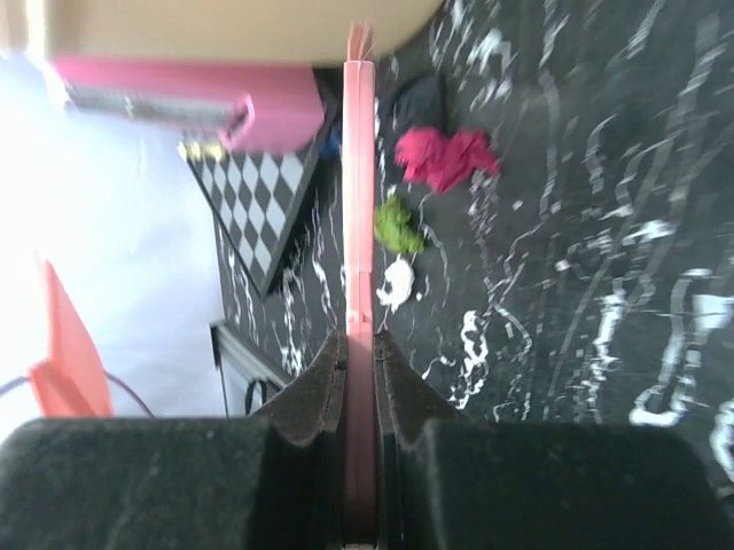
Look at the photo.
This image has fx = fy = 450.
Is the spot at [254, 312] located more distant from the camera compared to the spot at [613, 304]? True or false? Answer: True.
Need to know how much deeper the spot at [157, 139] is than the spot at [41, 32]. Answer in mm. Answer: The spot at [157, 139] sits deeper in the scene than the spot at [41, 32], by 506 millimeters.
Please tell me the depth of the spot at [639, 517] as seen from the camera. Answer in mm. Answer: From where the picture was taken, the spot at [639, 517] is about 30 millimeters away.
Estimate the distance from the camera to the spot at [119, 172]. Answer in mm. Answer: The spot at [119, 172] appears at a camera distance of 677 millimeters.
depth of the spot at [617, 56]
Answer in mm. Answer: The camera sees the spot at [617, 56] at a depth of 230 millimeters.
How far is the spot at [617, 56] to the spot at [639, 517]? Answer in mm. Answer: As the crow flies, the spot at [617, 56] to the spot at [639, 517] is 264 millimeters.
